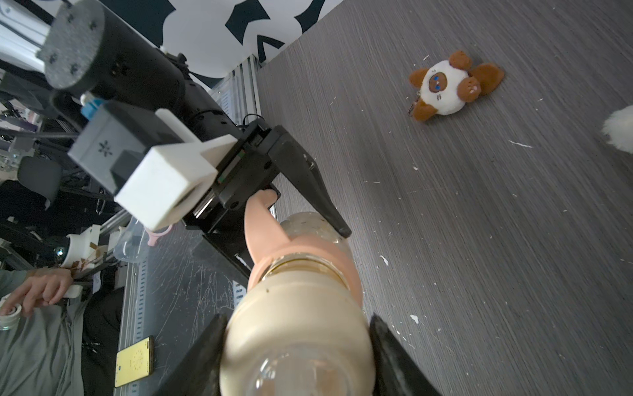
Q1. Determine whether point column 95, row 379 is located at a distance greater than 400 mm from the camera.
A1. Yes

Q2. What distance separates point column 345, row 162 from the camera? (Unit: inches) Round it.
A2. 15 in

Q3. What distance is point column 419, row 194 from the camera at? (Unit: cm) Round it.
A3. 32 cm

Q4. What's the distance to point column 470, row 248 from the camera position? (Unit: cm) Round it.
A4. 27 cm

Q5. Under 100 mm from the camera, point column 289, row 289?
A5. Yes

